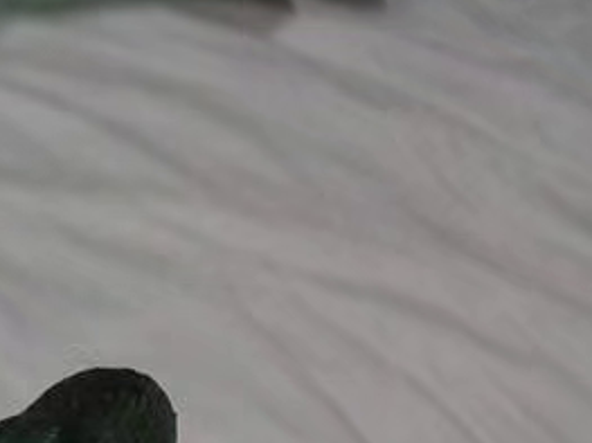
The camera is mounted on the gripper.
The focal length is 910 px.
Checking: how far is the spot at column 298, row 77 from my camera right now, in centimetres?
95.8

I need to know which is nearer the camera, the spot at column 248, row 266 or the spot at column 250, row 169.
spot at column 248, row 266

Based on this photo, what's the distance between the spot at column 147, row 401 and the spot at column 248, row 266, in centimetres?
57.7

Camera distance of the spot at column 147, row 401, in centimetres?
9.5

